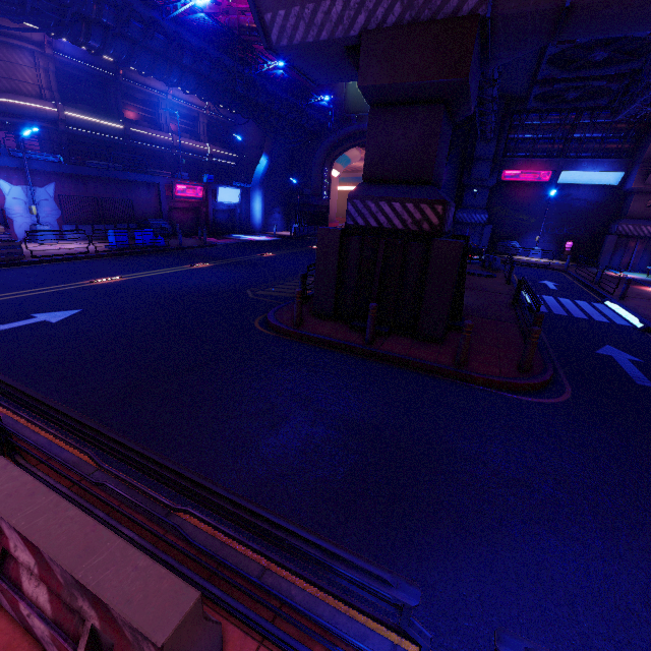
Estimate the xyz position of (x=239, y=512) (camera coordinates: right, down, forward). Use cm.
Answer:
(-59, 129, 225)

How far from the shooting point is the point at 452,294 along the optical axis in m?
8.44

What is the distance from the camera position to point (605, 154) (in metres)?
28.0

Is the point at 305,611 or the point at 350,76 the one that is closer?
the point at 305,611

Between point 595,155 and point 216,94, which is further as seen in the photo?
point 595,155

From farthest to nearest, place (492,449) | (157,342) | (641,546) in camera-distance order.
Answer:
(157,342), (492,449), (641,546)

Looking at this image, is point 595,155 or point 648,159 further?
point 595,155

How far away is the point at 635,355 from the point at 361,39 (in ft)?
38.1

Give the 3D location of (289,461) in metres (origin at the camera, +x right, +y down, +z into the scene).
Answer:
(-0.52, 1.95, 4.67)

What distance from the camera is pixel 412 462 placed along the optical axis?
15.8ft

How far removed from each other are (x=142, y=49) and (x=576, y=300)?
2762 cm

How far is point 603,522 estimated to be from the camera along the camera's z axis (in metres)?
4.07

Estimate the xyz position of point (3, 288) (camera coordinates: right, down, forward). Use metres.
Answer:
(-11.25, -1.30, 11.38)

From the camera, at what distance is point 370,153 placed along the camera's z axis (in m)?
9.20

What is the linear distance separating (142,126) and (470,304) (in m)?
33.9

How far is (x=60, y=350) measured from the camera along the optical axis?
735 cm

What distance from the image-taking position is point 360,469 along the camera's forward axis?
4.62 metres

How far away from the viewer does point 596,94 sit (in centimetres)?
2262

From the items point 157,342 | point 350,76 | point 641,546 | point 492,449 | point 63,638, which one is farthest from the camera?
point 350,76

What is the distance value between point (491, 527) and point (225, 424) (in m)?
3.98

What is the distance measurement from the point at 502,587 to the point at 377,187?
348 inches

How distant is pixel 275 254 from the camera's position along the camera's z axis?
23344mm

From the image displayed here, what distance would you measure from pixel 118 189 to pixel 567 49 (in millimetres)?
28923
